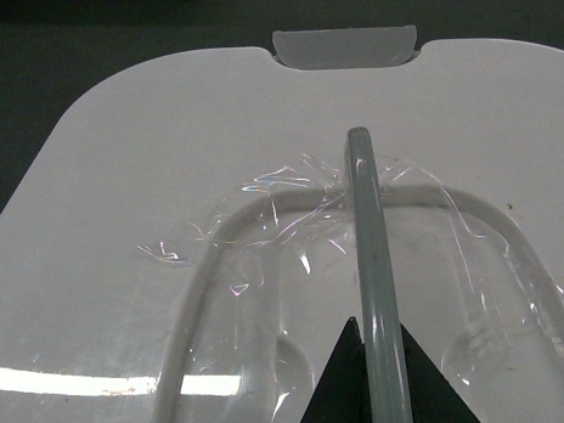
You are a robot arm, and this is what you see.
Where along the depth axis is the spot at pixel 150,161, counting from the camera? Round it.
Answer: 18 cm.
Is the spot at pixel 402,412 set back farther from the camera than the spot at pixel 3,233? Return a boolean.
Answer: False
How far is the spot at pixel 429,327 from me, looking through this camera? Round it.
Answer: 12 cm.
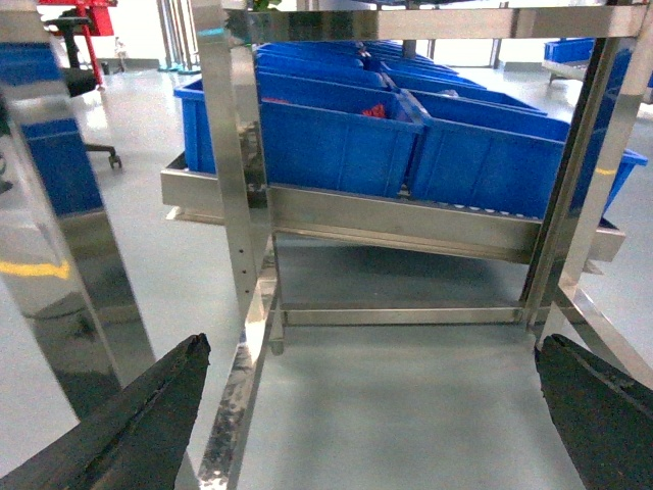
Where along the depth axis is the steel rack at 408,219, counting from the camera? Round it.
Answer: 86 cm.
Is the spot at pixel 250,142 set back farther from the camera than the blue bins at 337,133? Return a boolean.
Answer: False
How far is the spot at pixel 388,154 from me, looking through this camera? Round it.
Answer: 82 cm.
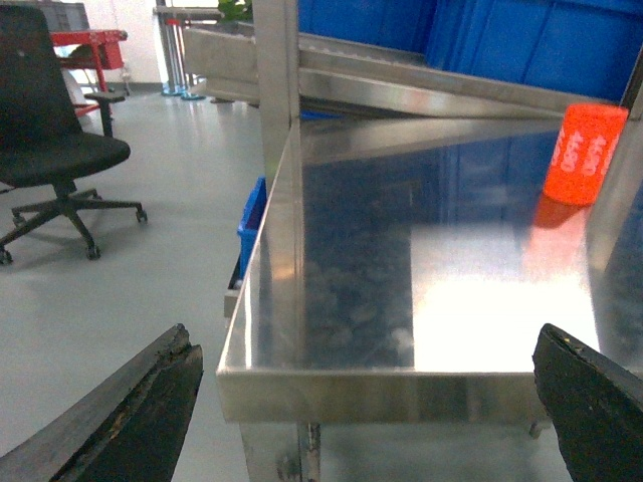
Where along the depth axis is the spot at pixel 456,351, counting from the camera? Round it.
Answer: 23 cm.
Is the capacitor at 584,153 set back farther from the camera than the upright steel post at 277,80? Return a boolean.
Answer: False
How far is the spot at pixel 303,138 from me, looking through this camera? Round it.
Answer: 61 cm.
